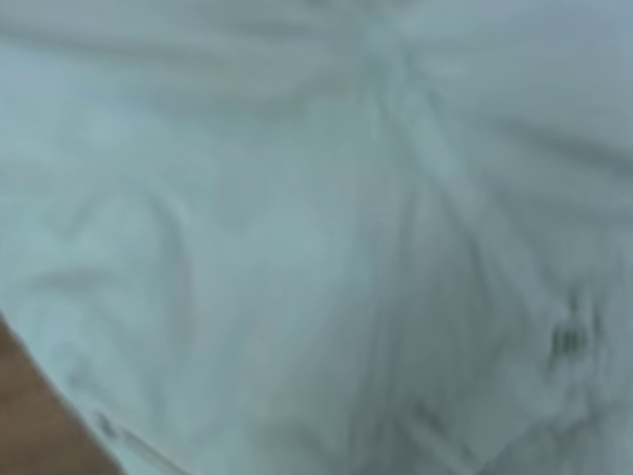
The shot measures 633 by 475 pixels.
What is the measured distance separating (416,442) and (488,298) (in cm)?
8.6

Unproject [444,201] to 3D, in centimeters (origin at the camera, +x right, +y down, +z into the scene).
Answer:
(6.7, -1.8, 37.0)

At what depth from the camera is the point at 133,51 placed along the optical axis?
382 millimetres

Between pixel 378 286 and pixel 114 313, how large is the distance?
0.147 m

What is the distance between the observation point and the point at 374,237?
0.371 metres

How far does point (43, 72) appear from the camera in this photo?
0.384 meters

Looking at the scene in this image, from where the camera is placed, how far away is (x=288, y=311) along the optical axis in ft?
1.220

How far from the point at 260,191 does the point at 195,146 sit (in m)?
0.044

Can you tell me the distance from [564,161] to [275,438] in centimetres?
21.2

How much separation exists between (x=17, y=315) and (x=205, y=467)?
0.453 feet

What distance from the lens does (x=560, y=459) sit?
14.20 inches

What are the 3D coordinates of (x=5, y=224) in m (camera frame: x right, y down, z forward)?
(-0.179, -0.007, 0.382)

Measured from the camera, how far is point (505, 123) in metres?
0.369

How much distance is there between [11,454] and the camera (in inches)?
14.85

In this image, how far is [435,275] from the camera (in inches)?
14.51

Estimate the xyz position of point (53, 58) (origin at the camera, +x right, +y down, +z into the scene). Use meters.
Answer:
(-0.149, -0.101, 0.384)

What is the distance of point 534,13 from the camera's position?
367mm

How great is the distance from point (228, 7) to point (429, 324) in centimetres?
20.3
